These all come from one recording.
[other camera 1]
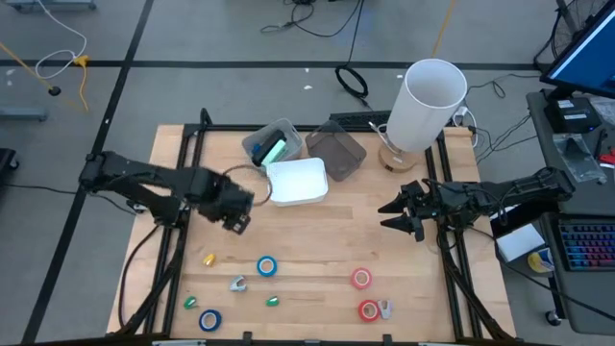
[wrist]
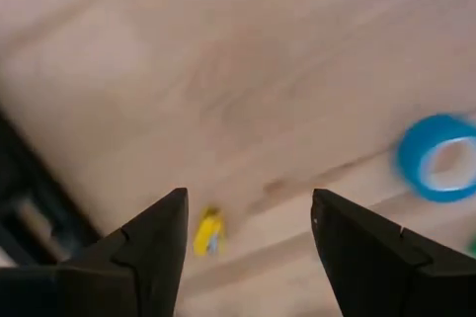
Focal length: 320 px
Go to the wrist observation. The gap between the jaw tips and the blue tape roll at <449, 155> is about 201 millimeters.
